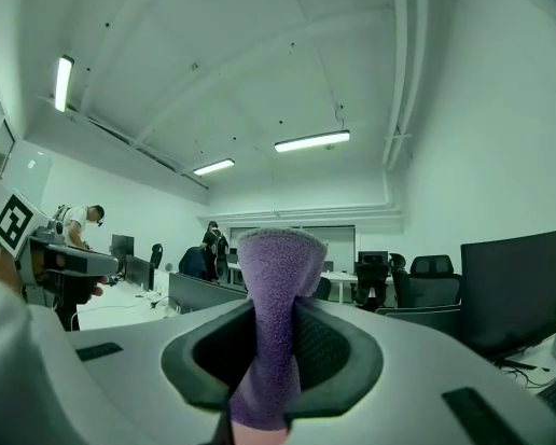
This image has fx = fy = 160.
From the lens, the spot at 403,164 is about 2.59 m away.
The distance between the camera and the spot at 265,127 comes out to 2.81 m.
The distance between the lens and the spot at 135,162 is 3.04 m.
In the comparison between the spot at 330,245 and the spot at 364,200, the closer to the camera is the spot at 364,200.
